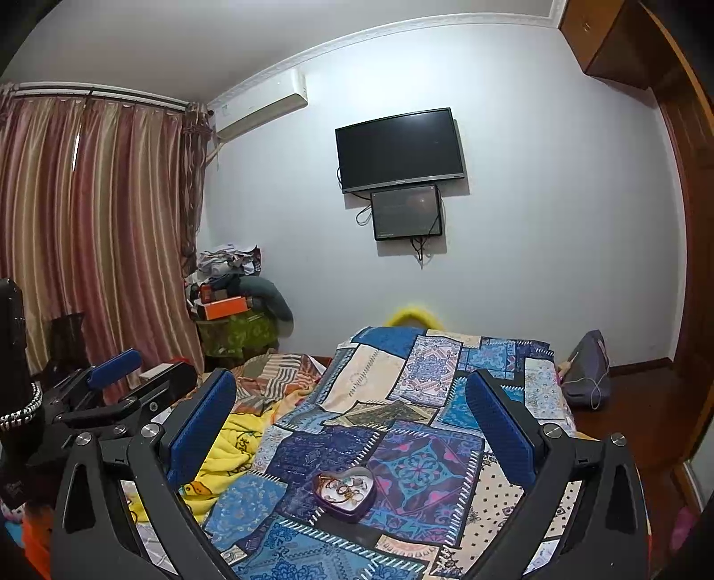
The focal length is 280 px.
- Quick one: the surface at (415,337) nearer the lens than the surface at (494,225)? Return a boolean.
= true
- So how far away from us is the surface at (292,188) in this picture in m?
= 1.81
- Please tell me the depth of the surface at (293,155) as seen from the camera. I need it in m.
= 1.75
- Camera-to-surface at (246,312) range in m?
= 1.76
